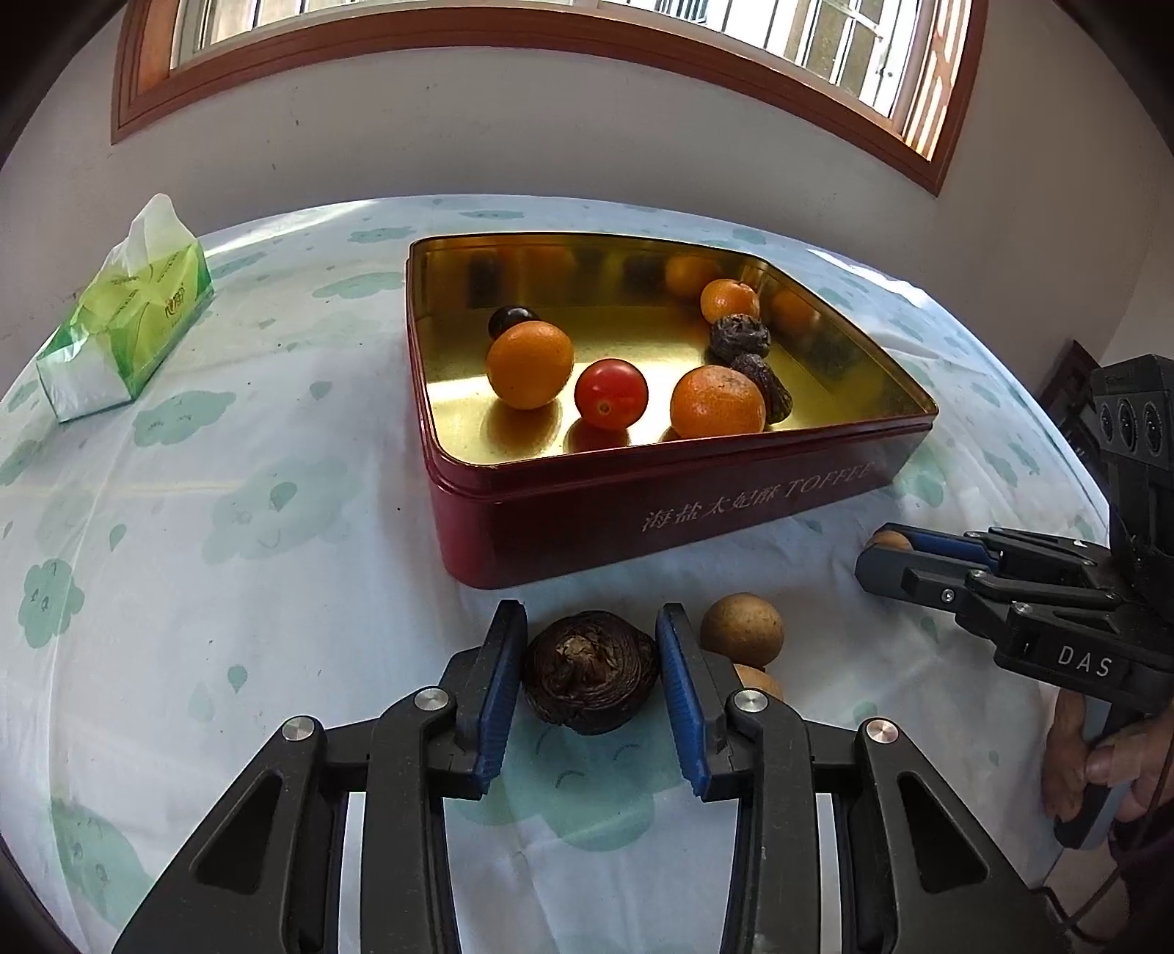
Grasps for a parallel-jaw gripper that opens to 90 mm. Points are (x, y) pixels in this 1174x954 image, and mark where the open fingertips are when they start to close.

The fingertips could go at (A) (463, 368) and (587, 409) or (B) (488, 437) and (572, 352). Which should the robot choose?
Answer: B

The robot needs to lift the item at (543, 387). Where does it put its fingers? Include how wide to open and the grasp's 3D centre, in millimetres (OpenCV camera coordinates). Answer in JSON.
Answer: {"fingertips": [[474, 365], [566, 427]], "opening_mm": 57, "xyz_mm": [-30, -44, 184]}

